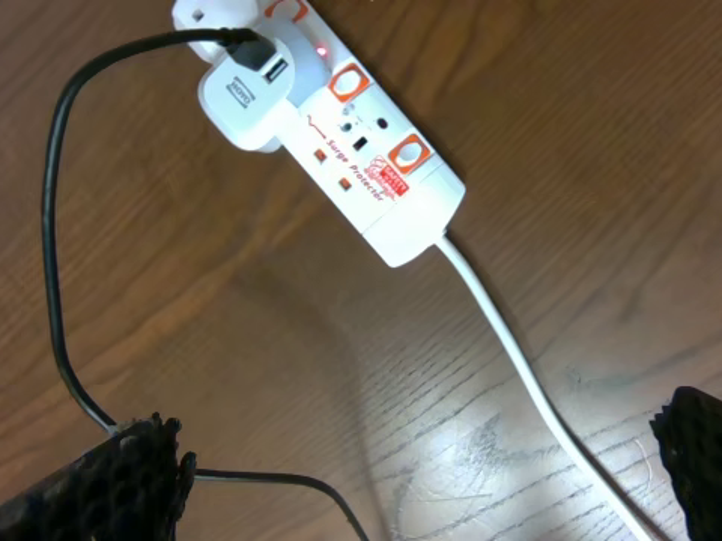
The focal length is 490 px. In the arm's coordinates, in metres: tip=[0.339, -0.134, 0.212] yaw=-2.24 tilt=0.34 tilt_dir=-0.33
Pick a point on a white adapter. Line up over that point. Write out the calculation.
White adapter: at (310, 104)
Spot straight below the gripper: (443, 286)
Gap right in the image ≈ -0.076 m
Gap up in the image ≈ 0.108 m
Image right, in the arm's axes = (cos(yaw), sin(yaw)) = (cos(-2.24), sin(-2.24)) = (-0.620, -0.784)
Image up, in the arm's axes = (-sin(yaw), cos(yaw)) = (0.784, -0.620)
Move = gap right × image right + gap up × image up = -0.076 × (-0.620, -0.784) + 0.108 × (0.784, -0.620) = (0.132, -0.007) m
New position = tip + move = (0.339, -0.134) + (0.132, -0.007) = (0.471, -0.141) m
Distance to move = √(0.132² + (-0.007)²) = 0.132 m
Already lined up (within 0.02 m)? 0.132 ≥ 0.02, so no
